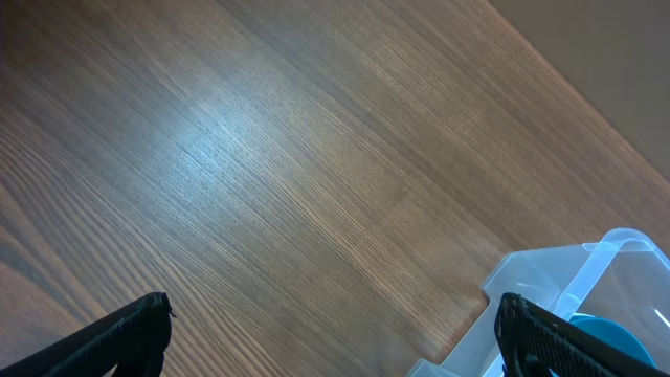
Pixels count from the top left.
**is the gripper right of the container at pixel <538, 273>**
No

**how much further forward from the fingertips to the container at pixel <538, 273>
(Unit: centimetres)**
I'd say 21.9 centimetres.

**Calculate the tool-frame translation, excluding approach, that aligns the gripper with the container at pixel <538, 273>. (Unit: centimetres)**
The gripper should go 22.0 centimetres right and 17.1 centimetres down.

